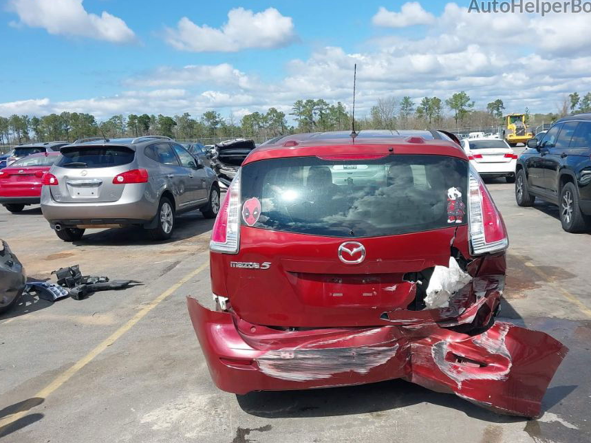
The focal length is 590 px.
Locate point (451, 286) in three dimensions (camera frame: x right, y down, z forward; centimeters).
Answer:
(95, 40, 354)

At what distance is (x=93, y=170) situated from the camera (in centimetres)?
975

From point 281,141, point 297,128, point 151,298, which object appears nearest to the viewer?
point 281,141

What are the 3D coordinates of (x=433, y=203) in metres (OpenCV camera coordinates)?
(0.87, -0.11, 3.66)

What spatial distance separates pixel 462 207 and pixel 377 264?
68 centimetres

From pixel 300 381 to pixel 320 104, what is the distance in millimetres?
61904

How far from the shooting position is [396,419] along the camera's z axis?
3633mm

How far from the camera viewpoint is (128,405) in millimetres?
4017

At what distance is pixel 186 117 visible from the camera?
252 ft

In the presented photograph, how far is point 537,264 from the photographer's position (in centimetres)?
755

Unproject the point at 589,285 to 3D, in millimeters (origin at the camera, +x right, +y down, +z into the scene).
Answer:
(3309, 714, 6475)

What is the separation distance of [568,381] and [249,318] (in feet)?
7.48

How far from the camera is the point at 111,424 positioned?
376 cm

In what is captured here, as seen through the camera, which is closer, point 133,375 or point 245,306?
point 245,306

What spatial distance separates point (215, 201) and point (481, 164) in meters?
9.23

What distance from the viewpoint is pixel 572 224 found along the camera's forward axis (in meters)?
9.45

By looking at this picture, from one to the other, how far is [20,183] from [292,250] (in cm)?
1419

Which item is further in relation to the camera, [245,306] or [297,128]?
[297,128]

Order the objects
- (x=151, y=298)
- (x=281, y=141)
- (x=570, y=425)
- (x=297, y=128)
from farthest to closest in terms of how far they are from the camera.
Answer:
(x=297, y=128) → (x=151, y=298) → (x=281, y=141) → (x=570, y=425)

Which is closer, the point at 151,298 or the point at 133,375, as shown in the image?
the point at 133,375

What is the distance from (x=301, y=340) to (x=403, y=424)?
2.69 feet

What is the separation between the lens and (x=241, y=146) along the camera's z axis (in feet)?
63.9

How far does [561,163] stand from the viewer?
33.0 feet
